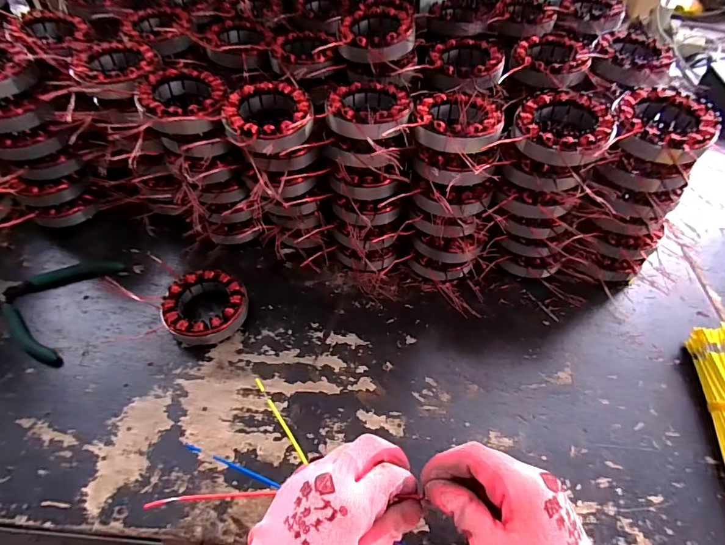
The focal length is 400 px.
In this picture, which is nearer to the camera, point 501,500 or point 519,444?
point 501,500

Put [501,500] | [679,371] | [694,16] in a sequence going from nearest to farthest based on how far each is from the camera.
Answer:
[501,500], [679,371], [694,16]

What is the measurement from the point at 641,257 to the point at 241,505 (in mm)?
474

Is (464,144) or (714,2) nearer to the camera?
(464,144)

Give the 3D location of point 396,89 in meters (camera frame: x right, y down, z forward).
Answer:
(0.036, -0.192, 0.417)

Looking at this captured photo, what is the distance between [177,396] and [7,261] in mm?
309

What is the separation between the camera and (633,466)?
35.6 centimetres

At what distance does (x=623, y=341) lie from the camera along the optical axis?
437 millimetres

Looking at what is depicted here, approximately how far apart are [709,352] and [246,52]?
0.599m

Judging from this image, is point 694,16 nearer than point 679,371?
No

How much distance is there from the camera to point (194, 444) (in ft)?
1.187

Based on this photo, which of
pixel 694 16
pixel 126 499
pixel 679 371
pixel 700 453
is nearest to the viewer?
pixel 126 499

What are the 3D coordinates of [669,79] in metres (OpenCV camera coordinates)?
(0.599, -0.377, 0.775)

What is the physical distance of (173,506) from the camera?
32.8 cm

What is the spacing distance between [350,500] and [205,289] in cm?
30.0

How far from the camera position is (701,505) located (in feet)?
1.100

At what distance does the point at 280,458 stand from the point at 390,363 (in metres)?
0.140

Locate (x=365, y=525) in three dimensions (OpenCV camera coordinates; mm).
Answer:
(2, 154, 242)

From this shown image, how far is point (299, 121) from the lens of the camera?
38.0 centimetres

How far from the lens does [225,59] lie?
493mm

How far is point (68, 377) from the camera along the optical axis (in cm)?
40.2

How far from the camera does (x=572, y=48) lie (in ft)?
1.565
